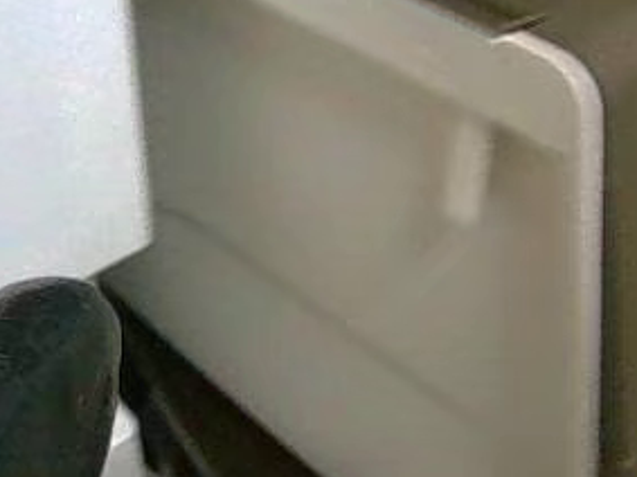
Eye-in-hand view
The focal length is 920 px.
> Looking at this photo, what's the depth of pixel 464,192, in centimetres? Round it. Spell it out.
Twenty-four centimetres.
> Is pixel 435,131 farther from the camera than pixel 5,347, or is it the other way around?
Pixel 435,131.
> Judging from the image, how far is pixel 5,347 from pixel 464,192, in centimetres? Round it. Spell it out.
Seventeen centimetres.
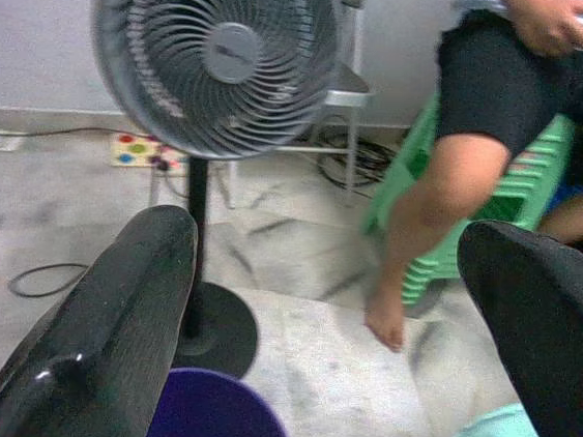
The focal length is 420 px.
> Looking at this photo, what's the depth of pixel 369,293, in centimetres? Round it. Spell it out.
One hundred thirteen centimetres.
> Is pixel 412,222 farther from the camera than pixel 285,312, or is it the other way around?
Pixel 285,312.
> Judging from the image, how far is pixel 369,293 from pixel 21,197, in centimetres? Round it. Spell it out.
Ninety-five centimetres.
